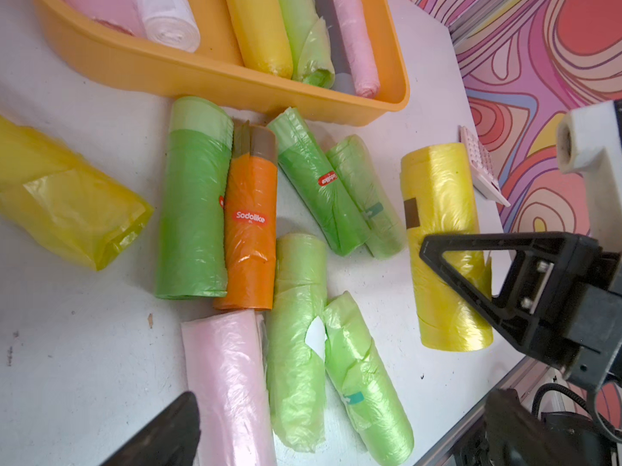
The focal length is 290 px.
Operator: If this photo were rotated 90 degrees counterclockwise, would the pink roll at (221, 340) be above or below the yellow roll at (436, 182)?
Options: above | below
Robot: below
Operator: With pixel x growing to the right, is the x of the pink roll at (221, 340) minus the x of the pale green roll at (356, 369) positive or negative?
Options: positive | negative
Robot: negative
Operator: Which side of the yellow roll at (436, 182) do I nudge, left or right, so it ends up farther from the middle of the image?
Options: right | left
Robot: left
